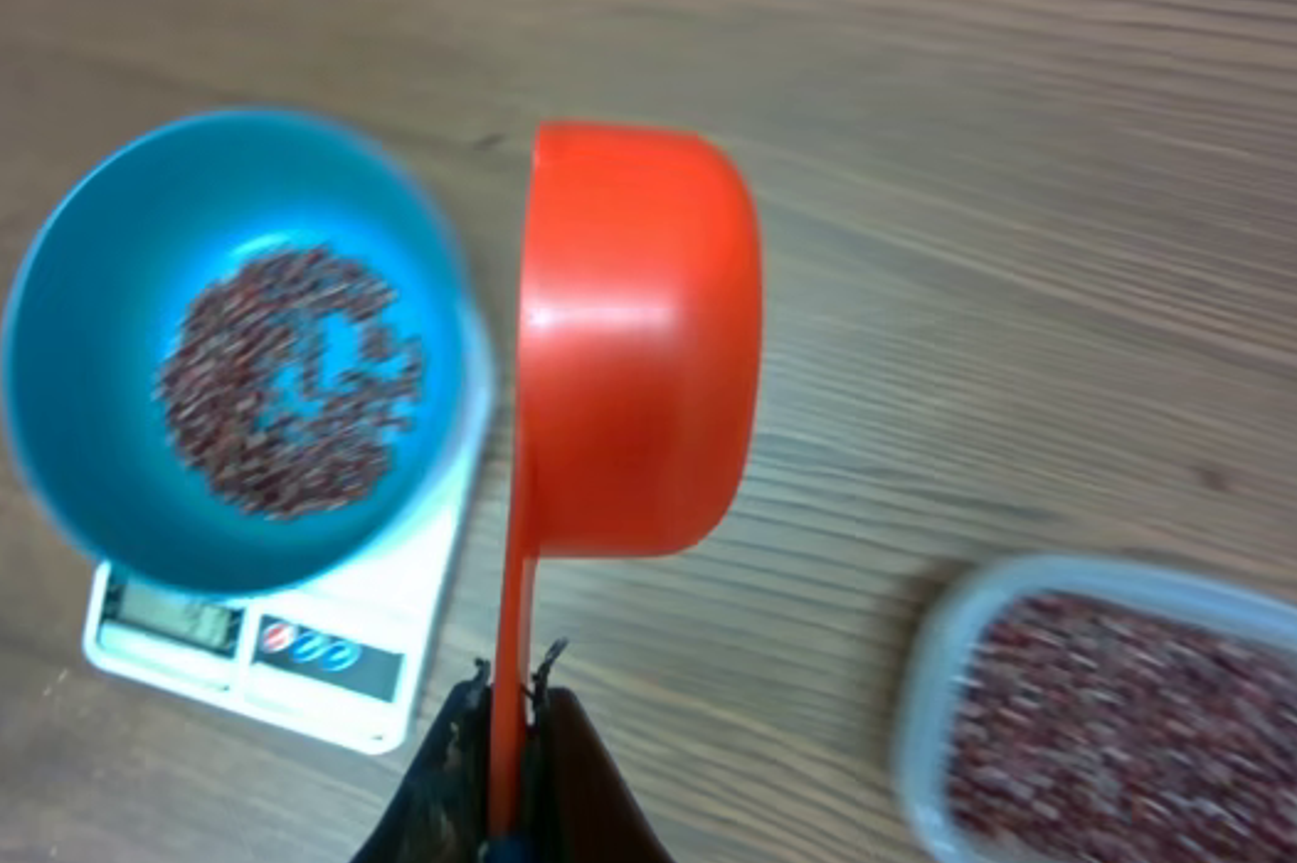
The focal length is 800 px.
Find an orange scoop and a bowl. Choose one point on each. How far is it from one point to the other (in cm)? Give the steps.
Orange scoop: pixel (642, 235), depth ≈ 9.3 cm
Bowl: pixel (247, 181), depth ≈ 30.6 cm
Difference in the image plane ≈ 14.3 cm
Depth difference = 30.6 − 9.3 = 21.3 cm
Distance = √(difference in the image plane² + depth difference²) = √(14.3² + 21.3²) = 25.7 cm
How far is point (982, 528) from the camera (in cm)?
33.4
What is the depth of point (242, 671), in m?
0.347
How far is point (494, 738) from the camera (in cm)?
7.7
